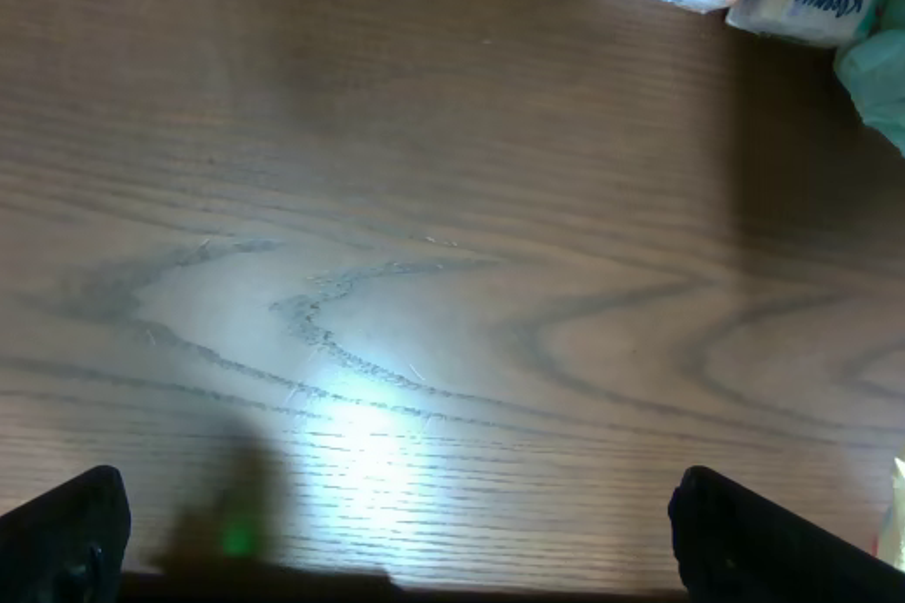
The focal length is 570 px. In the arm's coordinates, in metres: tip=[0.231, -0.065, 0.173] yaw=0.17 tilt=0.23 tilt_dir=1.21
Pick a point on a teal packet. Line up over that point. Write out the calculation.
Teal packet: pixel (891, 68)
Going straight down, the gripper lands at: (347, 277)
Gap right in the image ~ 0.238 m
Gap up in the image ~ 0.095 m
Image right, in the arm's axes = (cos(yaw), sin(yaw)) = (cos(0.17), sin(0.17)) = (0.986, 0.169)
Image up, in the arm's axes = (-sin(yaw), cos(yaw)) = (-0.169, 0.986)
Move = gap right * image right + gap up * image up = 0.238 * (0.986, 0.169) + 0.095 * (-0.169, 0.986) = (0.219, 0.134) m
Target = tip + move = (0.231, -0.065) + (0.219, 0.134) = (0.450, 0.069) m
Distance to move = sqrt(0.219**2 + 0.134**2) = 0.257 m
Already lined up (within 0.02 m)? 0.257 >= 0.02, so no
